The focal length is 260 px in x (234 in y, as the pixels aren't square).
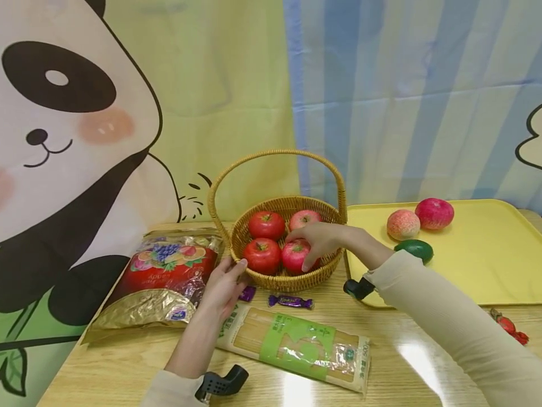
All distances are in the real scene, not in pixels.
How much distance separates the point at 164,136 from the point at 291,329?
0.485m

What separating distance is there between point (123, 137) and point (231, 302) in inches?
16.57

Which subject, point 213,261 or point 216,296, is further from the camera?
point 213,261

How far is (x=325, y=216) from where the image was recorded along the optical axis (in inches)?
24.31

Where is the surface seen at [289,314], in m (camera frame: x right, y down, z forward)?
(0.035, 0.228, 0.489)

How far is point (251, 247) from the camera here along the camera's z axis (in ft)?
1.758

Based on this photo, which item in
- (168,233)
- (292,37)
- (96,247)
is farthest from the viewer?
(168,233)

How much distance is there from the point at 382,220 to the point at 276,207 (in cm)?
27.3

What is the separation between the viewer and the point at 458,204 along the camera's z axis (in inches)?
24.97

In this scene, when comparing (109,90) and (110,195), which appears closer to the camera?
(109,90)

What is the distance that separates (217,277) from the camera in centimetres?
45.8

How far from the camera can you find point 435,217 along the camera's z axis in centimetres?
55.0

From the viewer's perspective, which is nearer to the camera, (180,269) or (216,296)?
(216,296)

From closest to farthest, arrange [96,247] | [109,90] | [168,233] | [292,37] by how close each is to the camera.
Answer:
[292,37], [109,90], [96,247], [168,233]

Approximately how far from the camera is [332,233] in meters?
0.418

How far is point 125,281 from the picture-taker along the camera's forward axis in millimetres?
561

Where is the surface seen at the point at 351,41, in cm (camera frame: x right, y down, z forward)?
(13.0, -29.0, 41.7)

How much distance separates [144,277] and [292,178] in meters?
0.383

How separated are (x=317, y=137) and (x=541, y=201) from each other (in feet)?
1.935

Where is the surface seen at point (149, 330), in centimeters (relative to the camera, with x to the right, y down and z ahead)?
(-22.4, 26.2, 51.5)

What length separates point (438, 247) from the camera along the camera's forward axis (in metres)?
0.554

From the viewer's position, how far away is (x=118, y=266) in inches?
24.98

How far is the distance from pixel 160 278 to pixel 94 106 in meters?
0.379
